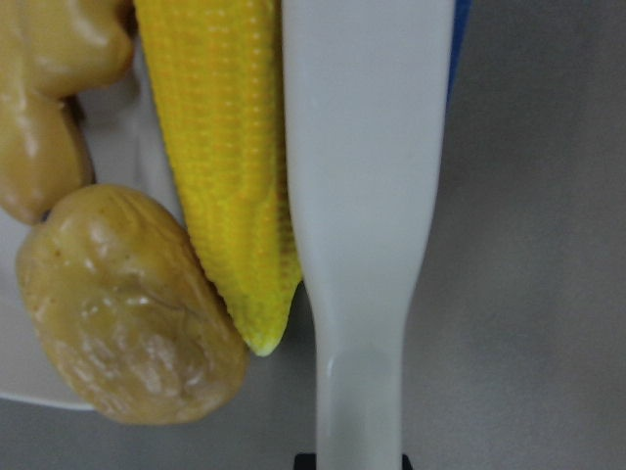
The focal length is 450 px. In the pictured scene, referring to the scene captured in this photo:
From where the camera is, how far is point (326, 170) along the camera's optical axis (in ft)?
0.304

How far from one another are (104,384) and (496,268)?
0.448 ft

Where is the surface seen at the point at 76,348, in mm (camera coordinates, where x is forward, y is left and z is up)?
(134, 70, -34)

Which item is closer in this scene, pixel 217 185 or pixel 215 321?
pixel 217 185

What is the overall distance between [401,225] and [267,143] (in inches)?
1.58

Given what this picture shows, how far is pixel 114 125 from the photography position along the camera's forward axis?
0.169 m

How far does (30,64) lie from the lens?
13.1cm

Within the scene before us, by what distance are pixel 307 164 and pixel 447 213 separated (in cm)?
8.4

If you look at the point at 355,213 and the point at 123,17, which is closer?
the point at 355,213

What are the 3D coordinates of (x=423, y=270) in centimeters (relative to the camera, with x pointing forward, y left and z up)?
(16.9, -4.1, -1.4)

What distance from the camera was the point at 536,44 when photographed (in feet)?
0.459

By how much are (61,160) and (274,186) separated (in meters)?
0.076

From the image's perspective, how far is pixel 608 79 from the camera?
0.139 meters

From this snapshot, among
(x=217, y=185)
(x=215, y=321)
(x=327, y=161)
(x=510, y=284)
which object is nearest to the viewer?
(x=327, y=161)

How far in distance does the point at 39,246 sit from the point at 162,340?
0.145ft

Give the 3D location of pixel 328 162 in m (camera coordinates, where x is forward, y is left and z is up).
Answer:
(0.092, -0.003, 0.015)

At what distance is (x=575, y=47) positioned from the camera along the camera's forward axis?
0.138 metres

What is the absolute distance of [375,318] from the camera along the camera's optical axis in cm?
10.3

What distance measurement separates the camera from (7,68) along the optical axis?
0.436ft

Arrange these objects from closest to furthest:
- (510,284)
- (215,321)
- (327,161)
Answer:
1. (327,161)
2. (215,321)
3. (510,284)

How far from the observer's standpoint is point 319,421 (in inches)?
4.36

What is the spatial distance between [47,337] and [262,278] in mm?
67

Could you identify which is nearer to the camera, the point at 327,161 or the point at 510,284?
the point at 327,161
